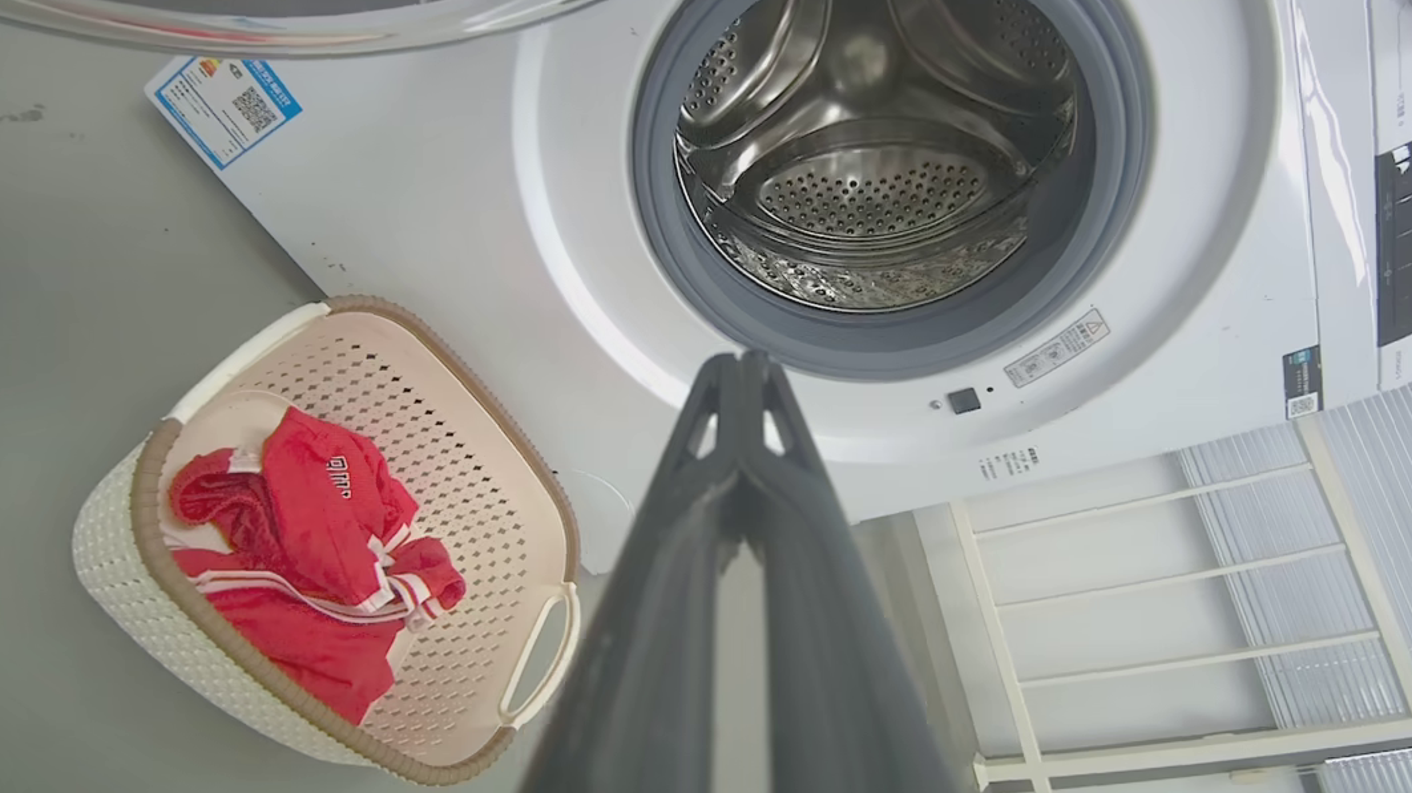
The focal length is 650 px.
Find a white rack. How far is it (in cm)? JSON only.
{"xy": [1410, 728], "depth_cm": 139.1}
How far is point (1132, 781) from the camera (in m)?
1.69
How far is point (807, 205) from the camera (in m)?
0.86
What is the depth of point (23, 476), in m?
0.37
